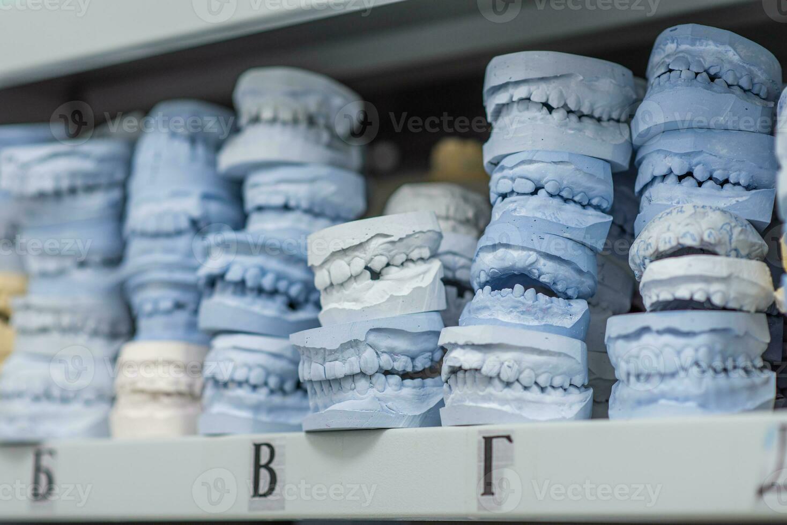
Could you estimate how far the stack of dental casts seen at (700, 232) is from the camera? From where the picture was taken, the stack of dental casts seen at (700, 232) is about 60.2 cm away.
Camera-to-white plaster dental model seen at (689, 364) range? The white plaster dental model seen at (689, 364) is at a depth of 59.5 cm.
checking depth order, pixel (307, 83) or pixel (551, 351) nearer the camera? Measured from the camera, the closer of pixel (307, 83) and pixel (551, 351) is pixel (551, 351).
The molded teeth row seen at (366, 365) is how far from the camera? The range from the camera to the molded teeth row seen at (366, 365) is 65.6 cm.
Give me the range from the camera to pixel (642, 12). The camera depth at pixel (642, 12) is 74.3 cm.
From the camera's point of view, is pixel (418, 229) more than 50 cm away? yes
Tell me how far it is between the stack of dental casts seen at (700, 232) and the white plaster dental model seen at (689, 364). The actual distance between the stack of dental casts seen at (700, 232) and the white plaster dental model seen at (689, 364) is close to 5.6 cm.
